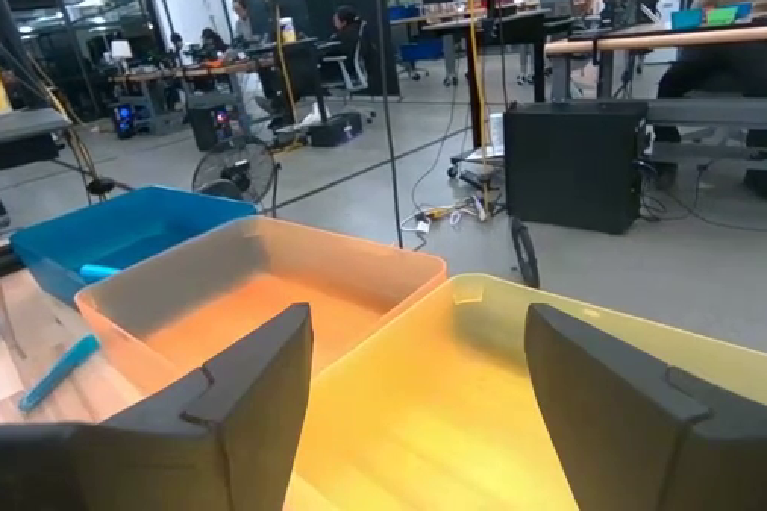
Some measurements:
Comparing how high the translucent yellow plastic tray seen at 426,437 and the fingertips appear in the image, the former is lower.
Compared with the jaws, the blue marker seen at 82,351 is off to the left.
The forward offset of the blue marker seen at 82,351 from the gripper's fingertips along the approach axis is 11 inches.
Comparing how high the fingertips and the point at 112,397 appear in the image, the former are higher.
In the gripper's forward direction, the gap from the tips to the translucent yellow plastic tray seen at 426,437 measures 6 inches.
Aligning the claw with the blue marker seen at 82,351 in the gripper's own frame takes 11 inches to the left and 7 inches down.
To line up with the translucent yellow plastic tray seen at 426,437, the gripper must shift right.
